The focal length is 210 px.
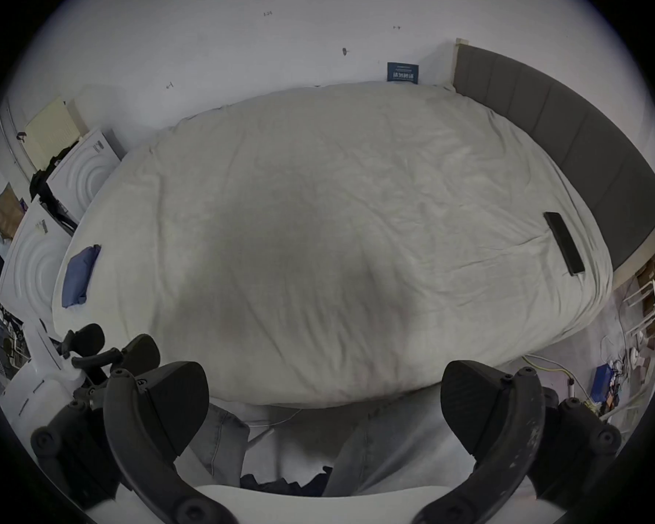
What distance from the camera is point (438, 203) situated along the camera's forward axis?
32.0 cm

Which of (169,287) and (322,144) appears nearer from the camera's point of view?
(169,287)

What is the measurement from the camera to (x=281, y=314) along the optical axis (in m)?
0.254

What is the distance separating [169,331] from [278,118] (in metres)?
0.653

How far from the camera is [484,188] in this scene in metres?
0.330

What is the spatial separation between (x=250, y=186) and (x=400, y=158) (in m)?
0.311

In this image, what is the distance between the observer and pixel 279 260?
11.55 inches

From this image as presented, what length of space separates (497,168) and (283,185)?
490 mm

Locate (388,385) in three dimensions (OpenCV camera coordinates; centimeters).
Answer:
(7.1, 14.3, 20.8)

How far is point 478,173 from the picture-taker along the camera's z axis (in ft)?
1.147

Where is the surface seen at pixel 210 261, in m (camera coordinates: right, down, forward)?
(-0.188, -0.001, 0.301)

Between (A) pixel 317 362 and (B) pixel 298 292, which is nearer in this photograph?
(A) pixel 317 362

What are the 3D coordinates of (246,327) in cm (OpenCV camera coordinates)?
(-10.6, 8.5, 25.0)

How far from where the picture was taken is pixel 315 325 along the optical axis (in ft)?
0.804

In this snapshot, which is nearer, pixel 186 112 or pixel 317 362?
pixel 317 362

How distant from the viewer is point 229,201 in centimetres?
36.6

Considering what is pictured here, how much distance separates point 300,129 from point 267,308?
0.481m

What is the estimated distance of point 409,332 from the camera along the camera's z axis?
0.756 ft

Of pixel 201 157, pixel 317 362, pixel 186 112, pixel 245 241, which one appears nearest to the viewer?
pixel 317 362

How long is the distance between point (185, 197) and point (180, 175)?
0.423 ft

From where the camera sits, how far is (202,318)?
10.15 inches

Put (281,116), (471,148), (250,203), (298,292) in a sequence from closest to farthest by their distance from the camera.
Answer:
(298,292), (250,203), (471,148), (281,116)

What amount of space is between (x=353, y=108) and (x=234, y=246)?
1.877 ft
